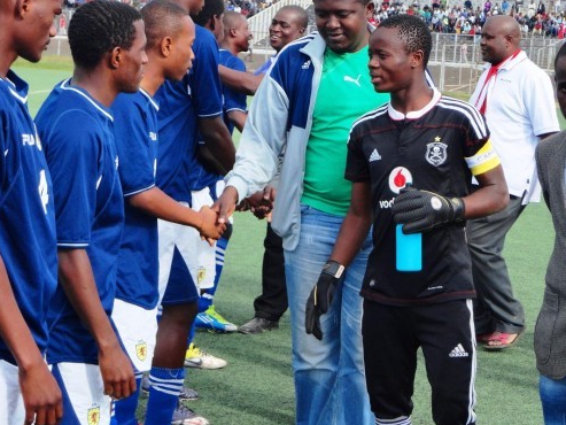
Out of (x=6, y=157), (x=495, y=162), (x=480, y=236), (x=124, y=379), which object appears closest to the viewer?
(x=6, y=157)

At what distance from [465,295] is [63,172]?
1671 mm

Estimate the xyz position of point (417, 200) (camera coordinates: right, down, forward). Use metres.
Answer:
(0.52, -0.05, 3.87)

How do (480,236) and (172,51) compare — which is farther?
(480,236)

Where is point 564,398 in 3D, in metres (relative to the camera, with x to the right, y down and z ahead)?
(1.01, 0.66, 3.61)

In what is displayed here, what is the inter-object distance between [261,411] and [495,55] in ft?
11.7

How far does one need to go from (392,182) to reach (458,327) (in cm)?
64

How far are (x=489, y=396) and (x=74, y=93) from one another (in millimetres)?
3619

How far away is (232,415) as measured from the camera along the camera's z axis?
18.8 feet

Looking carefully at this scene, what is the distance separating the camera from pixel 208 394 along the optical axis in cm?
607

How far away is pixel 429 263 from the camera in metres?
4.01

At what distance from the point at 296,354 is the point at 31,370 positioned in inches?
86.0

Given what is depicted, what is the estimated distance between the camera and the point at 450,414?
4.00 meters

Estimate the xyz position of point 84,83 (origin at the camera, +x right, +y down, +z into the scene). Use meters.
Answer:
(-0.73, -0.47, 3.69)

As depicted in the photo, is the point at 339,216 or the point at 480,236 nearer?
the point at 339,216

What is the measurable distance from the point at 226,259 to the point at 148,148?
5.92 m

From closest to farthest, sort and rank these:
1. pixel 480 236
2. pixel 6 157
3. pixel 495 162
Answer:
pixel 6 157
pixel 495 162
pixel 480 236

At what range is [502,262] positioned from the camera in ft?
24.7

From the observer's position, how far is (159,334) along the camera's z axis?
17.4 feet

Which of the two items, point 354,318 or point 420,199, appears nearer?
point 420,199

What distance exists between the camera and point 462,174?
412cm

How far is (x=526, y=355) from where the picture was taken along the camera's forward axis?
7.14 m

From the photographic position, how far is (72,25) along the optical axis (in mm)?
3720
